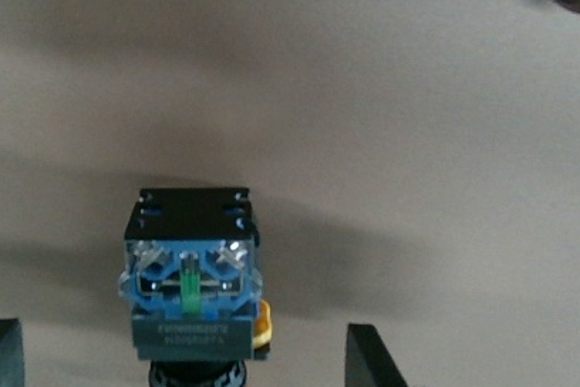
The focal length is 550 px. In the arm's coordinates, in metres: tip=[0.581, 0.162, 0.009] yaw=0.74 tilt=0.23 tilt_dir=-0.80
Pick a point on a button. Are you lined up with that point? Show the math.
Button: pixel (192, 289)
Spot straight below the gripper: (189, 334)
Gap right in the picture ~ 0.002 m
Gap up in the picture ~ 0.026 m
Picture right, in the arm's axes = (cos(yaw), sin(yaw)) = (cos(0.74), sin(0.74)) = (0.738, 0.674)
Picture up, in the arm's axes = (-sin(yaw), cos(yaw)) = (-0.674, 0.738)
Move = gap right * picture right + gap up * picture up = 0.002 * (0.738, 0.674) + 0.026 * (-0.674, 0.738) = (-0.016, 0.021) m
New position = tip + move = (0.581, 0.162) + (-0.016, 0.021) = (0.565, 0.183) m
Distance to move = sqrt((-0.016)**2 + 0.021**2) = 0.026 m
Lined up (within 0.02 m)? 0.026 >= 0.02, so no
